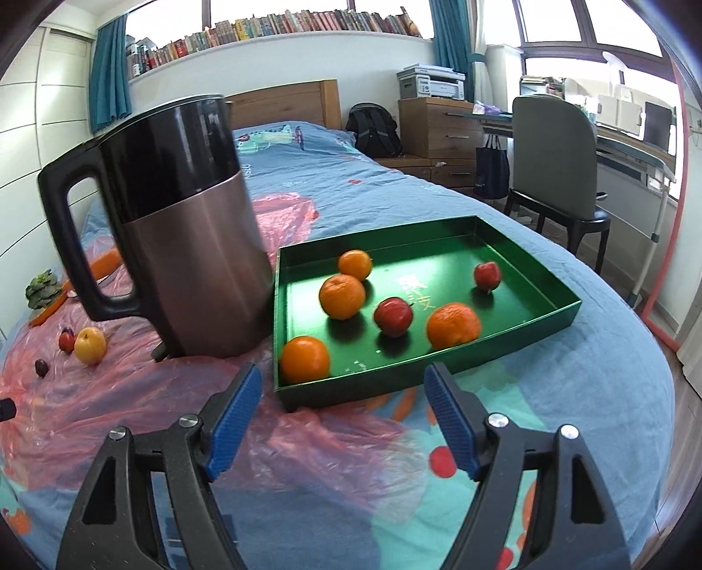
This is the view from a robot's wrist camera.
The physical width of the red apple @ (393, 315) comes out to 0.03 m.
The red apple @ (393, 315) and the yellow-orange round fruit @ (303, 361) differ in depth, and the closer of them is the yellow-orange round fruit.
